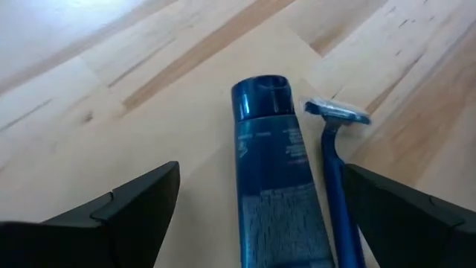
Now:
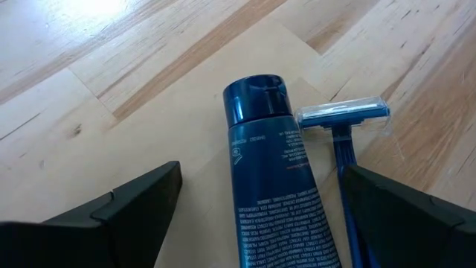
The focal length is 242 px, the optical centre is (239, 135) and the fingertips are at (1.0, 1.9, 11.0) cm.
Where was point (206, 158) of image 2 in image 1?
[211, 150]
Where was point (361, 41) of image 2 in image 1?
[360, 46]
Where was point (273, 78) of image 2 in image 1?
[279, 79]
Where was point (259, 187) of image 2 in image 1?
[261, 180]
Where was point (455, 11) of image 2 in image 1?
[448, 23]
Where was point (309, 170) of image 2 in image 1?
[307, 165]
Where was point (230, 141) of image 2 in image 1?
[236, 135]
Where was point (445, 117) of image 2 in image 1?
[432, 122]
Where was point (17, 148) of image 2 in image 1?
[29, 132]
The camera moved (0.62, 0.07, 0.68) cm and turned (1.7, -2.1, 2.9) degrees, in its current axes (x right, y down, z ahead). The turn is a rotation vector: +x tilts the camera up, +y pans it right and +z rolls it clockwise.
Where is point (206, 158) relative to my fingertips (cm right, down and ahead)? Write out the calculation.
Same point in image 1: (211, 150)
Lens distortion: small
Corrected for the turn = (211, 150) rotated by (-1.7, 2.1, -2.9) degrees = (221, 158)
Disparity in x = 221 - 206 = 15 px
Pixels from centre = 221 - 239 = -18 px
Depth = (focal length * move right - pixels from centre * move ahead) / disparity = (242 * 0.62 - (-18) * 0.68) / 15 = (150.04 - (-12.24)) / 15 = 162.28 / 15 = 10.8 cm
Right of the camera = (x - centre x) * depth / focal length = (206 - 239) * 10.8 / 242 = -1.5 cm
Down from the camera = (y - centre y) * depth / focal length = (158 - 135) * 10.8 / 242 = 1.0 cm
From the fingertips = (right, down, depth) - fingertips = (-1.5, 1.0, 10.8) - (1.0, 1.9, 11.0) = (-2.5, -0.9, -0.2) cm
Would closing now pinch that exact spot? maybe
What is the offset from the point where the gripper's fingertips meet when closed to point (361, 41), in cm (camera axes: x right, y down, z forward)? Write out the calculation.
Same point in image 1: (360, 46)
Lens distortion: small
Corrected for the turn = (360, 46) rotated by (-1.7, 2.1, -2.9) degrees = (365, 46)
Disparity in y = 46 - 41 = 5 px, too small to triangulate
Depth: about 14.5 cm
Right of the camera = (x - centre x) * depth / focal length = (361 - 239) * 14.5 / 242 = 7.3 cm
Down from the camera = (y - centre y) * depth / focal length = (41 - 135) * 14.5 / 242 = -5.6 cm
From the fingertips = (right, down, depth) - fingertips = (7.3, -5.6, 14.5) - (1.0, 1.9, 11.0) = (6.3, -7.5, 3.5) cm
Would closing now pinch that exact spot? no
